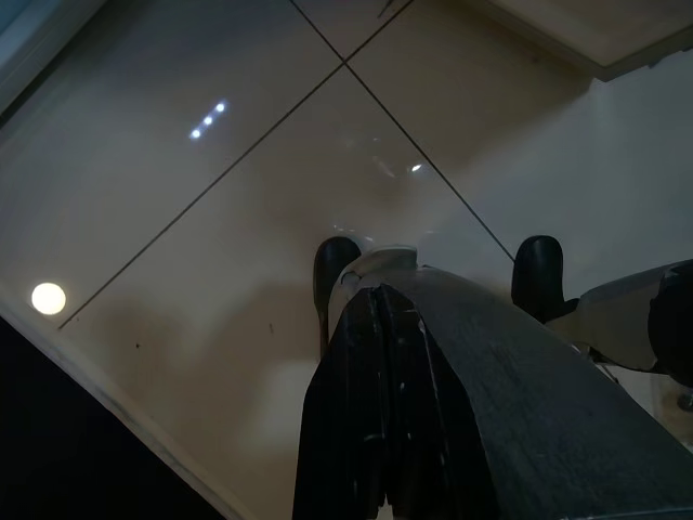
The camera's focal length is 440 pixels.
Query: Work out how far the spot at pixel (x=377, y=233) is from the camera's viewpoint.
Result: ~0.607 m.
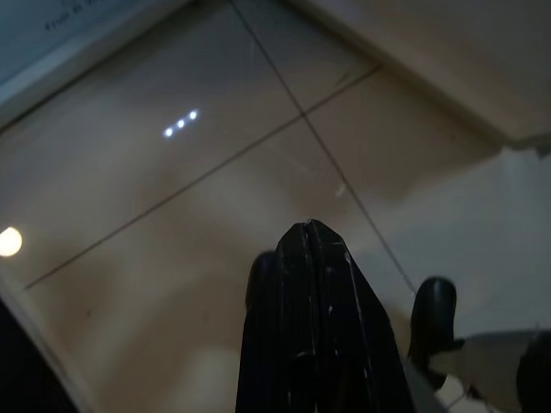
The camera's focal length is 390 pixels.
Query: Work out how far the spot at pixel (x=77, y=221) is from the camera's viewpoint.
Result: ~0.614 m.
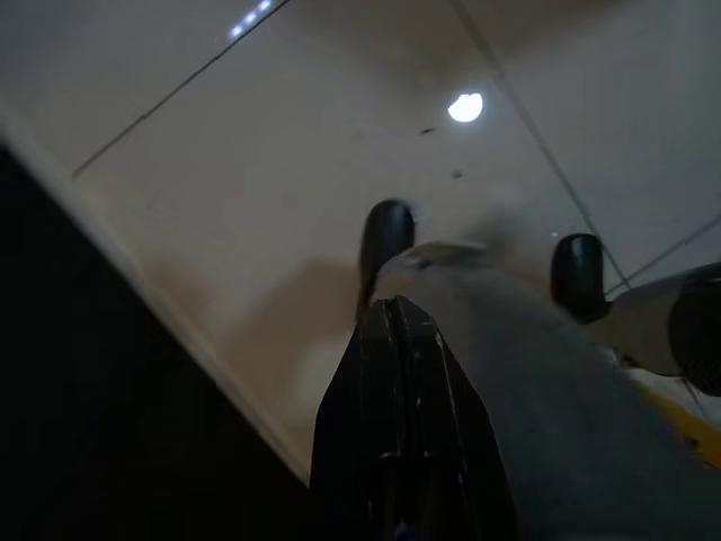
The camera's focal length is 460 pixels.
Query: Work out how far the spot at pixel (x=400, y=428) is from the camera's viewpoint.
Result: ~0.071 m.
